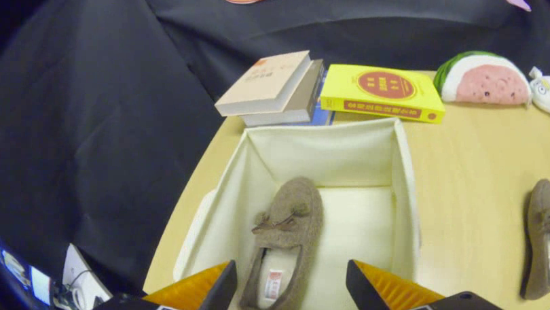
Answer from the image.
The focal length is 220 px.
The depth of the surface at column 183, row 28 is 695 millimetres.
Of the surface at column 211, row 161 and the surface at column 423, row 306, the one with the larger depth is the surface at column 211, row 161.
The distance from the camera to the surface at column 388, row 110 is 393 millimetres.
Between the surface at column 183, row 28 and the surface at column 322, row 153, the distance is 872 millimetres.
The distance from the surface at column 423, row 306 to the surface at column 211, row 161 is 506 millimetres.
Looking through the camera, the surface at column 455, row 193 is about 250 millimetres away.
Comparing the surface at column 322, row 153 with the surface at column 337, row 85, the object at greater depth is the surface at column 337, row 85.
